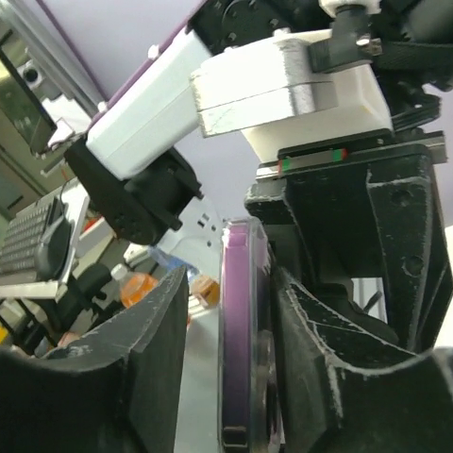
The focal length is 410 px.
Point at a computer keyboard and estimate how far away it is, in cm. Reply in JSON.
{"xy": [19, 271], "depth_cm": 71.3}
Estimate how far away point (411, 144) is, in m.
0.155
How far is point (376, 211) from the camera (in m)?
0.157
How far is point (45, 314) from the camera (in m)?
2.752
